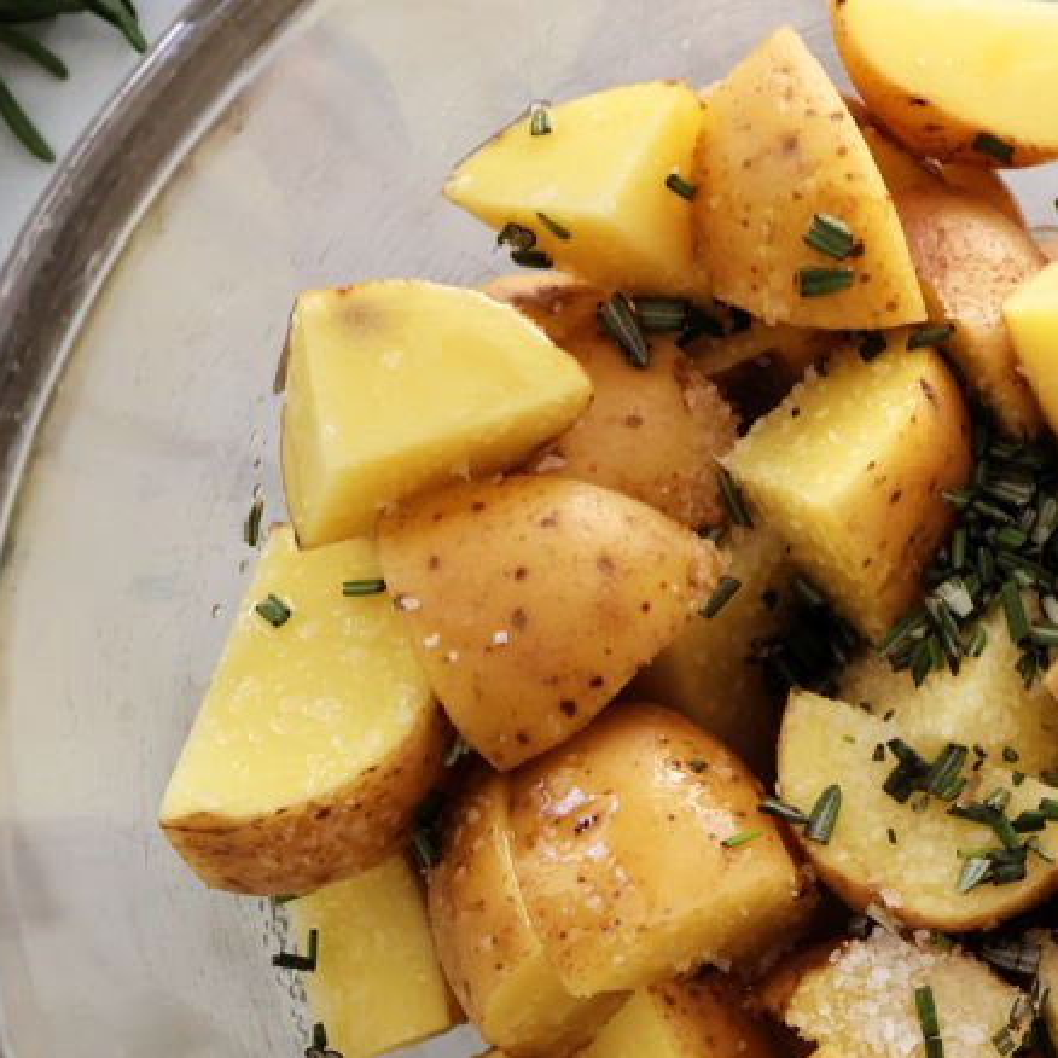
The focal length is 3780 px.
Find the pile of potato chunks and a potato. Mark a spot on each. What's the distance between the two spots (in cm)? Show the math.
Pile of potato chunks: pixel (1020, 807), depth ≈ 42.9 cm
Potato: pixel (305, 730), depth ≈ 43.1 cm
Offset in the image plane ≈ 8.2 cm
Depth offset = 43.1 - 42.9 = 0.2 cm
Distance = √(offset in the image plane² + depth offset²) = √(8.2² + 0.2²) = 8.2 cm
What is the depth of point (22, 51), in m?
0.545
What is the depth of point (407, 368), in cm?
42.1
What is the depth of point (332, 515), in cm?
42.6
